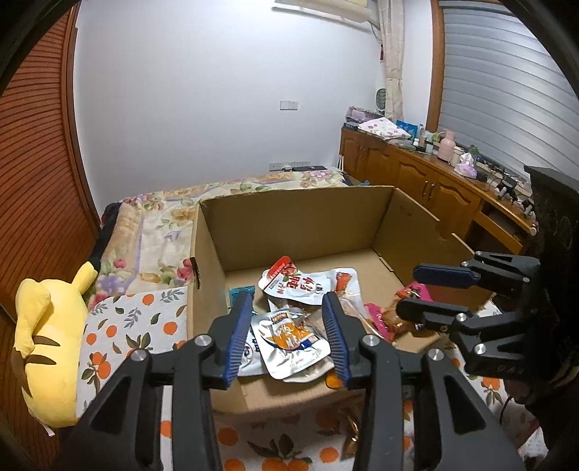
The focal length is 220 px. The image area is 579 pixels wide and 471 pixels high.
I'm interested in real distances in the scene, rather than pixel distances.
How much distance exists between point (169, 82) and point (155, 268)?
59.79 inches

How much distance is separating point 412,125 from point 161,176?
2239mm

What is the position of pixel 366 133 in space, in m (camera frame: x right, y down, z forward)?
(0.670, -0.913, 1.671)

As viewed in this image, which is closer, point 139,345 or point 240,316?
point 240,316

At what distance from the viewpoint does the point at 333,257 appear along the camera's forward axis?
0.371 meters

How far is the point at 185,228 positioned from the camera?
2.917 ft

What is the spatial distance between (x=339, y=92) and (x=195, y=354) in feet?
7.586

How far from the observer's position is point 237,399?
0.155 m

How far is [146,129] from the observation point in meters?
1.385

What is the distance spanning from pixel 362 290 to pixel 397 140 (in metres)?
1.630

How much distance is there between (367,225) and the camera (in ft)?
1.177

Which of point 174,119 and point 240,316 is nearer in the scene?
point 240,316

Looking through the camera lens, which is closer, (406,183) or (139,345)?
(139,345)

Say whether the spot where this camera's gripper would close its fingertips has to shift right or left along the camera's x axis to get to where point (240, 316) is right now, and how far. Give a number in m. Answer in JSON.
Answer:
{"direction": "left", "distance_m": 0.022}

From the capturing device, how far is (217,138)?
5.544 ft

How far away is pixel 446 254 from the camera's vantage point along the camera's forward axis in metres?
0.241

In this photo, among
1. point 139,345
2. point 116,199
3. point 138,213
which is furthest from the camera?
point 116,199

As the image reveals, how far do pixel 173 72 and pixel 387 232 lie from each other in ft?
6.133

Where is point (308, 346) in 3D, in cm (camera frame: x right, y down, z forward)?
(2.0, 10.6, 20.5)

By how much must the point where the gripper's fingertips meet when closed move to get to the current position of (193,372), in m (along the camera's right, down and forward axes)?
(-0.030, 0.008, -0.072)

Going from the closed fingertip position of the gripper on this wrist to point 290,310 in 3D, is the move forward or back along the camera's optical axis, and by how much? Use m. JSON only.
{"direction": "forward", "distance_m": 0.117}

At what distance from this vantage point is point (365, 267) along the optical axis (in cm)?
35.3

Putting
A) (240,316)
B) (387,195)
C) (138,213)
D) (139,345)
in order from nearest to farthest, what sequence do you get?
(240,316), (139,345), (387,195), (138,213)

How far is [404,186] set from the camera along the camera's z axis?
1.467 m

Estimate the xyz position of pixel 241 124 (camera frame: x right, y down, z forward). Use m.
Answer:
(-0.396, -0.990, 1.697)

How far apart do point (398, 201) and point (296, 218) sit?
0.550ft

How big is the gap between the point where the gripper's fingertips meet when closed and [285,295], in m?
0.143
